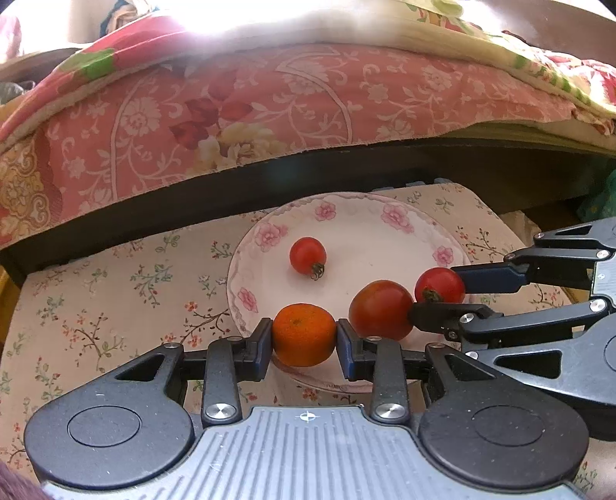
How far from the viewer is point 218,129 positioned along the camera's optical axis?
0.789ft

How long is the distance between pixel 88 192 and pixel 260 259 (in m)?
0.198

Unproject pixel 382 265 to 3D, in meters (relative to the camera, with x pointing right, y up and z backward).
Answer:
(0.062, -0.005, -0.234)

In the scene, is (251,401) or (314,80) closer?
(251,401)

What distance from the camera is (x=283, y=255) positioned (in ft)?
0.781

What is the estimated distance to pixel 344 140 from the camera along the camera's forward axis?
0.913ft

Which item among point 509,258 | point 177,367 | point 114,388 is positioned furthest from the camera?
point 509,258

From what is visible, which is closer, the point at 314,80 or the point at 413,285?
the point at 413,285

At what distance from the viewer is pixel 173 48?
0.180m

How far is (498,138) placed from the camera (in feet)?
1.124

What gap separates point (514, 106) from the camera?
30.2 centimetres

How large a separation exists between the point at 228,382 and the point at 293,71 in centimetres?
27.0

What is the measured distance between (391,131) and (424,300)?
21.1 centimetres

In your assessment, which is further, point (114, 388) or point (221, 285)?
point (221, 285)

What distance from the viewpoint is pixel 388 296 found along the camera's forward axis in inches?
6.49

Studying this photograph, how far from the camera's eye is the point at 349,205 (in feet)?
0.858

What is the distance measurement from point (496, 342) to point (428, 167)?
28.8cm

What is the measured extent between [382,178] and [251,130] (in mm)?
159

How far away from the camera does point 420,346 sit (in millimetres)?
177

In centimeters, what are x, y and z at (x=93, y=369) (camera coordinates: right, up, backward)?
(-17.1, -8.8, -17.1)

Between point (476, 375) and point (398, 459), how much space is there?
0.045 metres

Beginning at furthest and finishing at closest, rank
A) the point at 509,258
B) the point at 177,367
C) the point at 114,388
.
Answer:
the point at 509,258
the point at 177,367
the point at 114,388

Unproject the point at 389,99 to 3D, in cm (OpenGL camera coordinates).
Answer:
(8.8, 17.3, -26.7)
